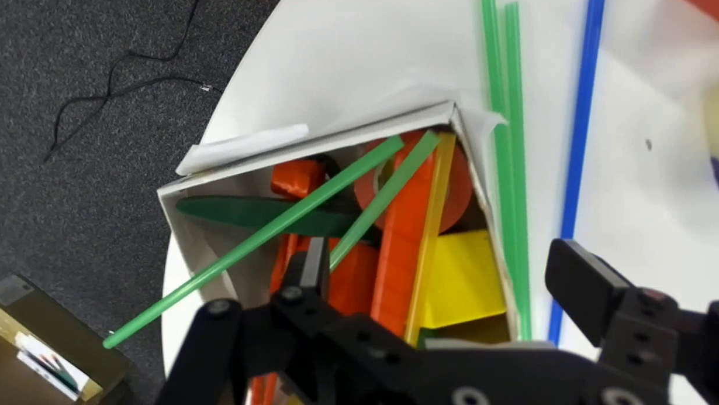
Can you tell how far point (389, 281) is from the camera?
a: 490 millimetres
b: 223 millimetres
b
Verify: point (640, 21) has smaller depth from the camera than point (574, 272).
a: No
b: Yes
a
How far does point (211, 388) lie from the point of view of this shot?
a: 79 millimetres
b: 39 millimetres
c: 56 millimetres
a
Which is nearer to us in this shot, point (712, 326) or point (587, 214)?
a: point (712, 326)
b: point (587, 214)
a
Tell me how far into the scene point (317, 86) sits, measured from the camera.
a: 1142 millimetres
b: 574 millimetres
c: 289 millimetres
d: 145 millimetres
c
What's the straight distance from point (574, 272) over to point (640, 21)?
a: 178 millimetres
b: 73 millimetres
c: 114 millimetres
a
